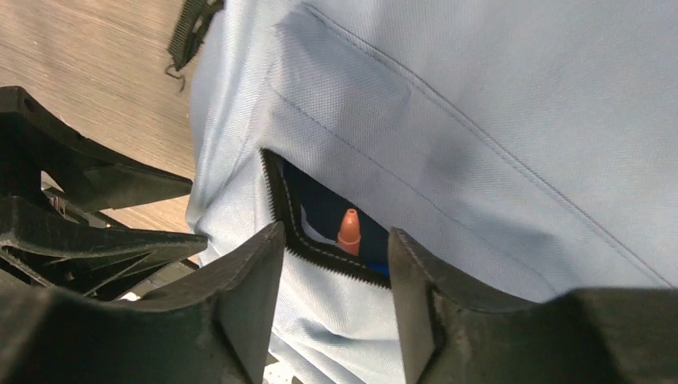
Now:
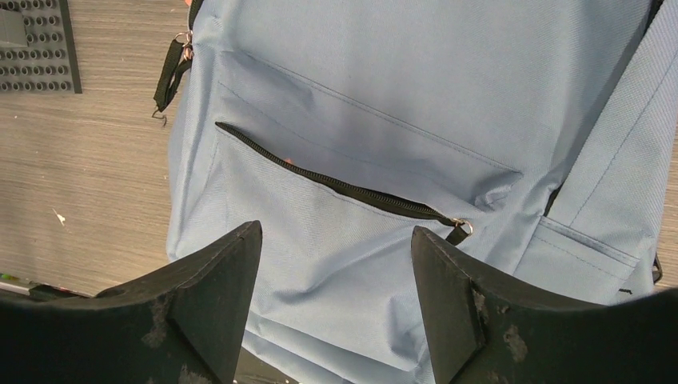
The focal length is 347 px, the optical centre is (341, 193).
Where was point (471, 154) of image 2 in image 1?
[629, 251]
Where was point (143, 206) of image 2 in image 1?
[160, 141]
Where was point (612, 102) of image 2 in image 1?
out of view
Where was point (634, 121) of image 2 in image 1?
out of view
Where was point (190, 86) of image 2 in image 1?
[224, 41]
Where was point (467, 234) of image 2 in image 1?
hidden
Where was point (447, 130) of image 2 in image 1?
[608, 211]
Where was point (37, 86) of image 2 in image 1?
out of view
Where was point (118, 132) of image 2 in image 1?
[132, 43]
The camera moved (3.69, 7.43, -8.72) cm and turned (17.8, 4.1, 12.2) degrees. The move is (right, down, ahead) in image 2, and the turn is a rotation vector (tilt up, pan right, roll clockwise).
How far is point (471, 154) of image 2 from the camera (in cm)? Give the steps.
Same point in image 1: (629, 251)
Lens distortion: small
Corrected for the turn = (629, 251) rotated by (-17.8, -4.1, -12.2) degrees = (626, 300)
Disparity in x = 626 - 471 = 155 px
Pixels from centre = 626 - 341 = 285 px
Depth = (focal length · move right - pixels from centre · move ahead) / disparity = (347 · 3.69 - 285 · (-8.72)) / 155 = (1280.43 - (-2485.2)) / 155 = 3765.63 / 155 = 24.3 cm
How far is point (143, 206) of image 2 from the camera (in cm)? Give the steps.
Same point in image 1: (160, 141)
Lens distortion: small
Corrected for the turn = (160, 141) rotated by (-17.8, -4.1, -12.2) degrees = (128, 294)
Disparity in y = 294 - 206 = 88 px
Pixels from centre = 294 - 193 = 101 px
Depth = (focal length · move down - pixels from centre · move ahead) / disparity = (347 · 7.43 - 101 · (-8.72)) / 88 = (2578.21 - (-880.72)) / 88 = 3458.93 / 88 = 39.3 cm
